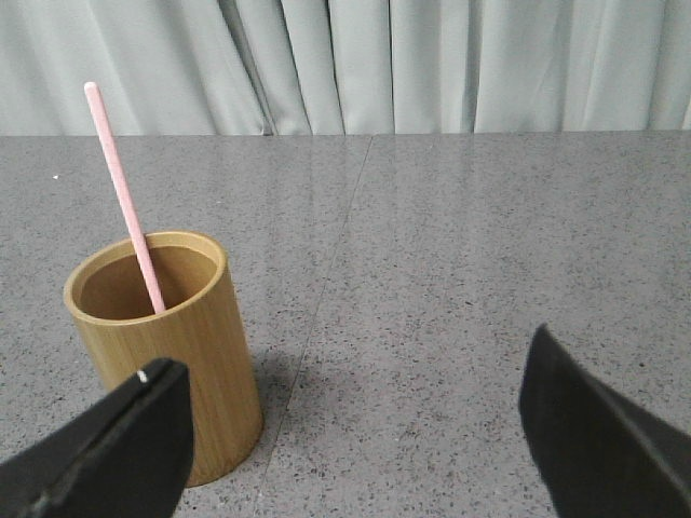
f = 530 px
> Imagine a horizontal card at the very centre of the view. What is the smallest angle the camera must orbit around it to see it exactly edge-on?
approximately 35 degrees
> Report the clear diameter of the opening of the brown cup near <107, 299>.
approximately 7.6 cm
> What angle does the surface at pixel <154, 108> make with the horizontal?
approximately 88 degrees
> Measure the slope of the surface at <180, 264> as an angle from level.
approximately 86 degrees
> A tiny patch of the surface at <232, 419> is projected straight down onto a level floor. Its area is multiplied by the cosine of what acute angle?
approximately 89 degrees
